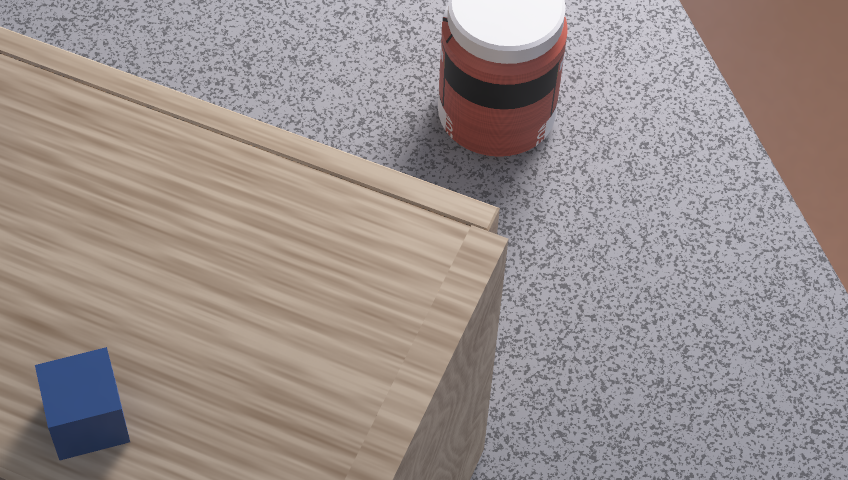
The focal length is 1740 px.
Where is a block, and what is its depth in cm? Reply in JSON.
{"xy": [82, 403], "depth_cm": 68.8}
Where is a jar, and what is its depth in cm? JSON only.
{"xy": [501, 72], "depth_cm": 97.9}
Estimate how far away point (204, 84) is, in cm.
107.6
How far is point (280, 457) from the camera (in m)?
0.710
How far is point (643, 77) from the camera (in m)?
1.087
